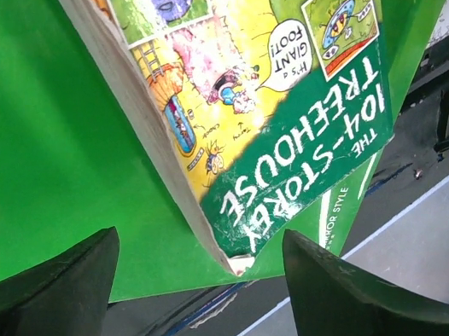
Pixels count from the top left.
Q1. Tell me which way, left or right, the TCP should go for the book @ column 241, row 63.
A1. right

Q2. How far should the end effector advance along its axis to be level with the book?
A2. around 5.1 cm

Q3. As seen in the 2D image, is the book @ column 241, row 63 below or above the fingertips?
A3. above

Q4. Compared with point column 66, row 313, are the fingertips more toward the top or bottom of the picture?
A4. top

